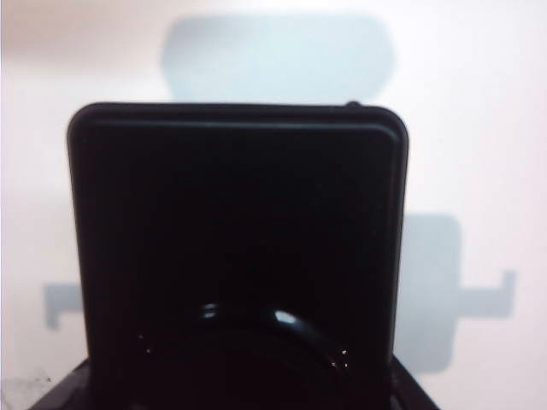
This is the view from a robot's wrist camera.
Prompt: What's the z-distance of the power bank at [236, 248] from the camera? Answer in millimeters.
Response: Around 80 millimetres.

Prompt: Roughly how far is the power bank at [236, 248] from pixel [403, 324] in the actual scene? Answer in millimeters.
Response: The distance is about 106 millimetres.

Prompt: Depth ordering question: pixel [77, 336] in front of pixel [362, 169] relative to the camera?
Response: no

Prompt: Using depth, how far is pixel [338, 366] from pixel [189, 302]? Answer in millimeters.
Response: Looks like 34 millimetres.

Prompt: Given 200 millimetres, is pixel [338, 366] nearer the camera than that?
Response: yes

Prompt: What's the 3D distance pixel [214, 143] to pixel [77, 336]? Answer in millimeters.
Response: My estimate is 127 millimetres.

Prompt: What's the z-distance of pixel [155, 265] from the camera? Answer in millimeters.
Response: Its depth is about 82 millimetres.

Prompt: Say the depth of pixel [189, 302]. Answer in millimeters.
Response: Pixel [189, 302] sits about 82 millimetres away.

